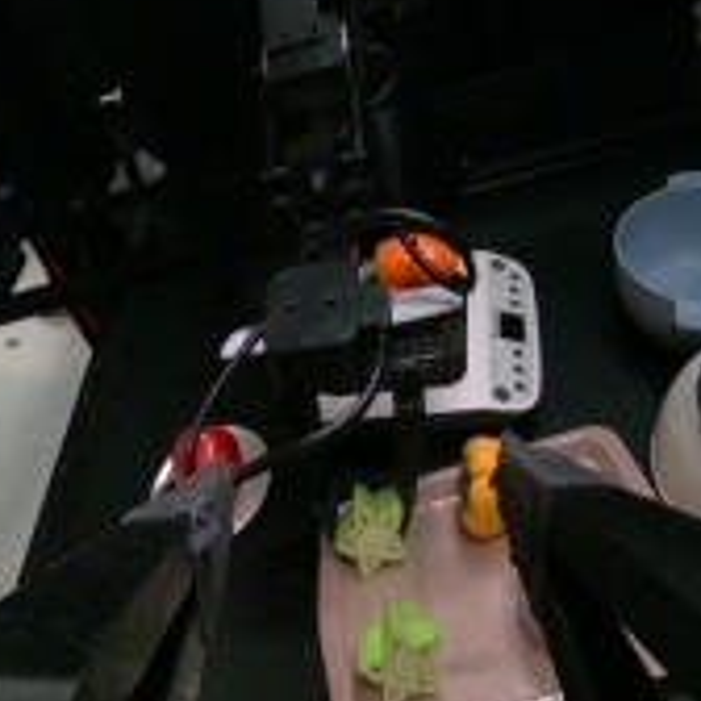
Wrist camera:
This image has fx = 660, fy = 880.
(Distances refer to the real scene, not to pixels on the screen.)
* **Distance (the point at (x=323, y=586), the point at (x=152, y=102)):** 56.9 cm
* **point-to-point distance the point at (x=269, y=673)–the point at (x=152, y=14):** 59.6 cm
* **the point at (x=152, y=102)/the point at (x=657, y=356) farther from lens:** The point at (x=152, y=102)
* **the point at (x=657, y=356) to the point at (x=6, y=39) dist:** 75.3 cm
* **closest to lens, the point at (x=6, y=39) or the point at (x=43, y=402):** The point at (x=6, y=39)
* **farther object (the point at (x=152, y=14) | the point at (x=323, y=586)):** The point at (x=152, y=14)
